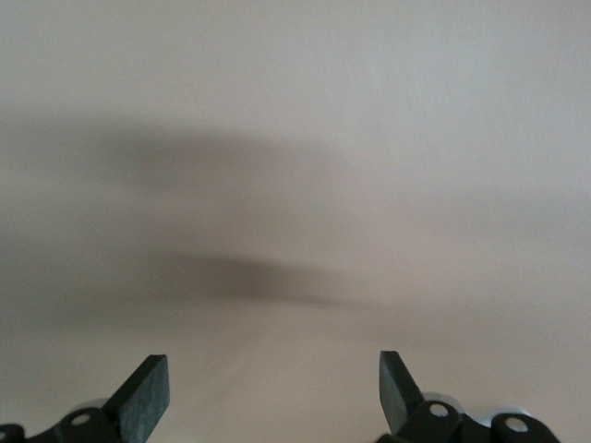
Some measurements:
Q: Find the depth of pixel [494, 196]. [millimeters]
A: 235 mm
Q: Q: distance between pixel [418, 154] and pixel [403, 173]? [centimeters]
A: 1.5 cm
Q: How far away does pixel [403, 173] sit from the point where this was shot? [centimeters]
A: 22.8 cm
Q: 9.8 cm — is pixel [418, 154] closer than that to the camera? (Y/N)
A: N
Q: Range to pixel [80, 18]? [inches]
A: 7.6 in
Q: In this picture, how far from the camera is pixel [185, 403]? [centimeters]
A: 27.7 cm
